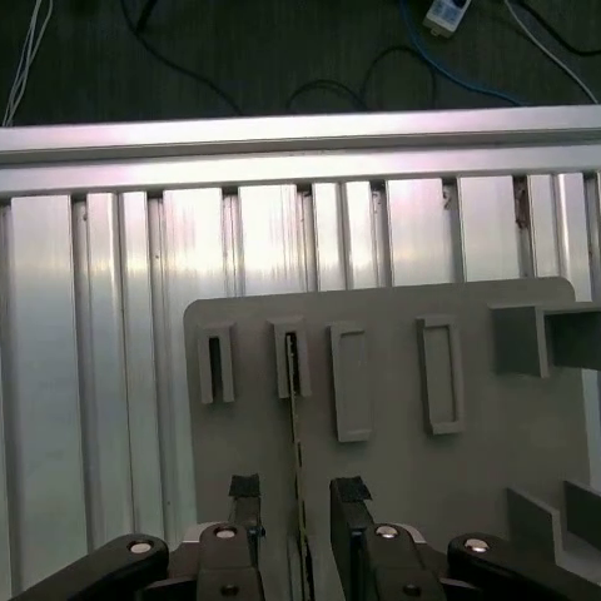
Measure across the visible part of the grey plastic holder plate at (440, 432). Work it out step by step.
Actual span ≈ 20.5 cm
Opposite edges: (194, 455), (584, 427)
Span in pixels = √((584 - 194)² + (455 - 427)²) = 391 px
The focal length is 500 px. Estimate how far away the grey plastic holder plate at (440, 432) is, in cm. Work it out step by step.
Distance = focal length × actual span / span in pixels = 500 × 20.5 / 391 = 26.2 cm
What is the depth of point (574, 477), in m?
0.257
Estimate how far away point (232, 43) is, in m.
1.123
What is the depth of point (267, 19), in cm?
112.6
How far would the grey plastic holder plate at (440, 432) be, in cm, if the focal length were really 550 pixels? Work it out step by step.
Distance = focal length × actual span / span in pixels = 550 × 20.5 / 391 = 28.8 cm
